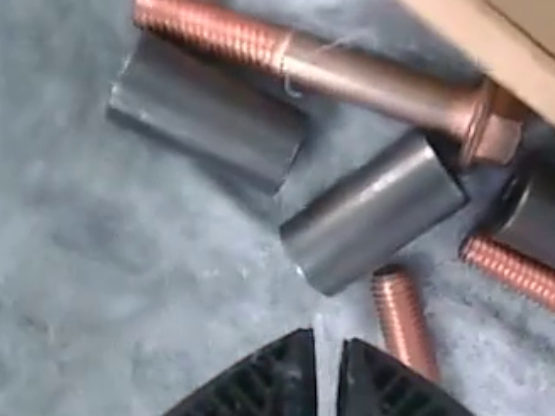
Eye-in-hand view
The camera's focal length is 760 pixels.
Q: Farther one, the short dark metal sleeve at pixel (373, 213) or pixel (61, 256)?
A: pixel (61, 256)
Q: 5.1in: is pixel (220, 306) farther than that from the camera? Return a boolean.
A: True
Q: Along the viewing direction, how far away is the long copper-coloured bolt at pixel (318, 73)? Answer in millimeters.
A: 141
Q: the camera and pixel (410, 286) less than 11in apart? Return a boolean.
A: True
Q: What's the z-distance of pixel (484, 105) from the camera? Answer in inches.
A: 5.3
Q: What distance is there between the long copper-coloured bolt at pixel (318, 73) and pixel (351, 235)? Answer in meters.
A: 0.031
